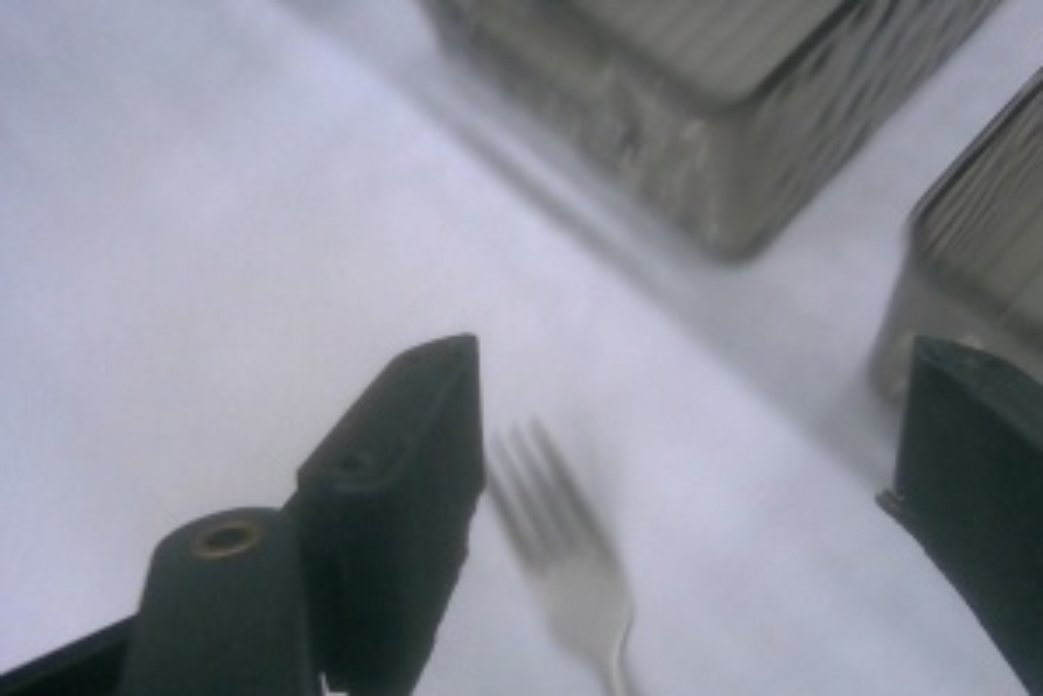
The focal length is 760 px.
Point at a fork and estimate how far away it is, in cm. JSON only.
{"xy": [575, 571], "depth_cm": 20.6}
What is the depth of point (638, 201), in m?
0.242
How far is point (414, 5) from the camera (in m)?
0.290
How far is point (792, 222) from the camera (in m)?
0.232
